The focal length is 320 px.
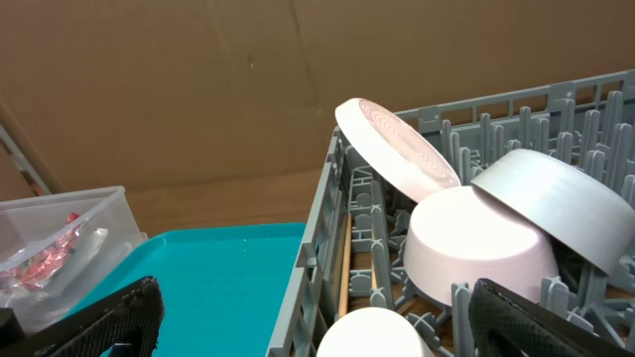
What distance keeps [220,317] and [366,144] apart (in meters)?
0.240

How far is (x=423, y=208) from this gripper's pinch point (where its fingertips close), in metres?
0.210

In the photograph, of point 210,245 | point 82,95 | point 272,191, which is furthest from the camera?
point 82,95

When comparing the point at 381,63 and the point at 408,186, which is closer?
the point at 408,186

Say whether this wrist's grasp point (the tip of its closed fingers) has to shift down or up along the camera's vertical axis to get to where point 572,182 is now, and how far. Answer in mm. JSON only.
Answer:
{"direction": "up", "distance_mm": 31}

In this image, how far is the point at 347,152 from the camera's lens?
19.83 inches

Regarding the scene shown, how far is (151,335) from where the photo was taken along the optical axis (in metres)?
0.089

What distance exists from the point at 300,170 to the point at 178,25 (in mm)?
348

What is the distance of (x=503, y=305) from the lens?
7.8 cm

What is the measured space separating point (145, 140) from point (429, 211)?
2.146ft

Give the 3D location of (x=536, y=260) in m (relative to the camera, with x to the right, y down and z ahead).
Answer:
(0.151, 0.056, 0.217)

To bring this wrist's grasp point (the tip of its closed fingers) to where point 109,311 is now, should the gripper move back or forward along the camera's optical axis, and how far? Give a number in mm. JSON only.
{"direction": "back", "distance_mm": 23}

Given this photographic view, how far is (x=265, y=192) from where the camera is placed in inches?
23.85

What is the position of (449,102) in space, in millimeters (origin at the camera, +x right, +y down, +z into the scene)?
(230, -127, 545)

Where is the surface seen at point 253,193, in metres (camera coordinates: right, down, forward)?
(-0.116, 0.032, 0.614)

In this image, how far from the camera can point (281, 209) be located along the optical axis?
1.747 feet

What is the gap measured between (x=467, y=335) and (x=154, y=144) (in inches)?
27.51

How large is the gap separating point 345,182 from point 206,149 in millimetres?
363

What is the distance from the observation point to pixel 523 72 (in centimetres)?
50.2

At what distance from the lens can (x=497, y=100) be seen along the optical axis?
19.13 inches

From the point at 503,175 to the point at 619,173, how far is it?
0.726 feet

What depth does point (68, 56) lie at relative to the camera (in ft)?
2.135

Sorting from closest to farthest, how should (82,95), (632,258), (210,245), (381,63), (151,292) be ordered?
(151,292)
(632,258)
(210,245)
(381,63)
(82,95)

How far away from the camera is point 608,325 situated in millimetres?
227

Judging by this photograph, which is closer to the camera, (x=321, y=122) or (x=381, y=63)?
(x=381, y=63)

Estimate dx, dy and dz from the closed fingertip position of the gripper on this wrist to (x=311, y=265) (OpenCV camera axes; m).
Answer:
(-0.003, 0.036, 0.166)

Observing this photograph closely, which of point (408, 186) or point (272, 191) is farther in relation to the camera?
point (272, 191)
